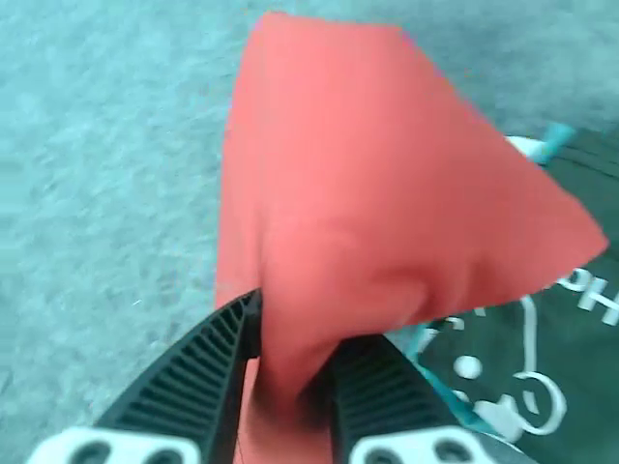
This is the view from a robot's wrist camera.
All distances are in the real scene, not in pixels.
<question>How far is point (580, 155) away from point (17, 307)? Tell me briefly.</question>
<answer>364 mm</answer>
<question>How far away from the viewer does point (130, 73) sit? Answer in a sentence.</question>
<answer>I'd say 308 mm.</answer>
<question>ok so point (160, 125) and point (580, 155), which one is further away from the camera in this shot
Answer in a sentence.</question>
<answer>That would be point (160, 125).</answer>
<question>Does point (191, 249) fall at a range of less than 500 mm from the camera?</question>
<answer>yes</answer>
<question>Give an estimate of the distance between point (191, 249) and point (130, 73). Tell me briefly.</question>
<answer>Straight line: 133 mm.</answer>
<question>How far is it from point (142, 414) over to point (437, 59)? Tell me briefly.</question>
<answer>approx 284 mm</answer>
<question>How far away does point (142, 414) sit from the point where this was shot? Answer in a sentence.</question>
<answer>The camera is 82 mm from point (142, 414).</answer>
